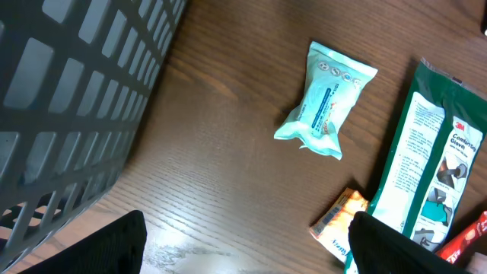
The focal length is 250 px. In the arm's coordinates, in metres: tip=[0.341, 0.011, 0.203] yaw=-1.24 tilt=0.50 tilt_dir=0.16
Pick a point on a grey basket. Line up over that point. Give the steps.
Grey basket: at (84, 46)
Where the gripper would land: (229, 170)
Error right in the image ≈ -0.073 m
Error up in the image ≈ 0.076 m
Image right, in the arm's axes = (cos(yaw), sin(yaw)) = (cos(-1.24), sin(-1.24)) = (0.325, -0.946)
Image up, in the arm's axes = (-sin(yaw), cos(yaw)) = (0.946, 0.325)
Move = error right * image right + error up * image up = -0.073 * (0.325, -0.946) + 0.076 * (0.946, 0.325) = (0.048, 0.094) m
Target = tip + move = (0.341, 0.011) + (0.048, 0.094) = (0.389, 0.105) m
Length of the move = sqrt(0.048^2 + 0.094^2) = 0.106 m
Lined up already (within 0.02 m)? 0.106 >= 0.02, so no
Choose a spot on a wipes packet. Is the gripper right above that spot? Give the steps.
Wipes packet: at (338, 75)
Where the gripper would land: (229, 170)
Error right in the image ≈ 0.125 m
Error up in the image ≈ 0.112 m
Image right, in the arm's axes = (cos(yaw), sin(yaw)) = (cos(-1.24), sin(-1.24)) = (0.325, -0.946)
Image up, in the arm's axes = (-sin(yaw), cos(yaw)) = (0.946, 0.325)
Move = error right * image right + error up * image up = 0.125 * (0.325, -0.946) + 0.112 * (0.946, 0.325) = (0.147, -0.082) m
Target = tip + move = (0.341, 0.011) + (0.147, -0.082) = (0.488, -0.071) m
Length of the move = sqrt(0.147^2 + (-0.082)^2) = 0.168 m
Lined up (within 0.02 m)? 0.168 >= 0.02, so no
